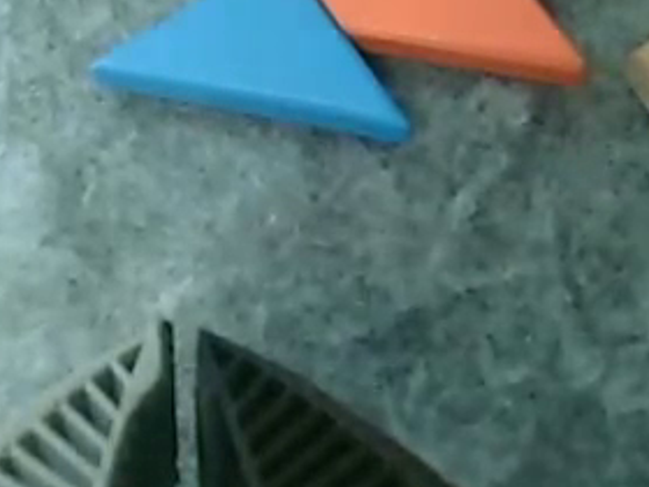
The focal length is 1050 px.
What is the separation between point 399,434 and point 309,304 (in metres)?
0.020

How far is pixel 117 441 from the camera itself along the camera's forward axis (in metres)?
0.102

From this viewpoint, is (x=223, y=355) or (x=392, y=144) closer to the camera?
(x=223, y=355)

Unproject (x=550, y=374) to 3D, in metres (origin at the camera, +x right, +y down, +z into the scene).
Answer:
(0.029, 0.017, 0.139)

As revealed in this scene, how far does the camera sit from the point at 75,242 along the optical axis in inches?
5.53

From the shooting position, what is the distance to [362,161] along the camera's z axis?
5.63 inches

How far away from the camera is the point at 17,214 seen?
0.141 metres

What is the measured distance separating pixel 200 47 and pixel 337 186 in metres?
0.026

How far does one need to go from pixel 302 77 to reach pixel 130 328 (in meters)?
0.040

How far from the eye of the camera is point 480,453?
0.137m

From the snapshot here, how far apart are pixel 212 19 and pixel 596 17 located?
0.176ft

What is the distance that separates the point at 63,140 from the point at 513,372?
68 millimetres

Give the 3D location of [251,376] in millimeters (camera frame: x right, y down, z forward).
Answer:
(-8, 15, 116)

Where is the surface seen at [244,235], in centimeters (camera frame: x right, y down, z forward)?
(-1.1, -0.1, 14.1)

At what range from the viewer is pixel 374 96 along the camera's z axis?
137mm

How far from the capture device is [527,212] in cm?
14.2

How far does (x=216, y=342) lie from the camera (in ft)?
0.398

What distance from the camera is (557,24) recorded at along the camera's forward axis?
0.148 m

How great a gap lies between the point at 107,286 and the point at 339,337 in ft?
0.103
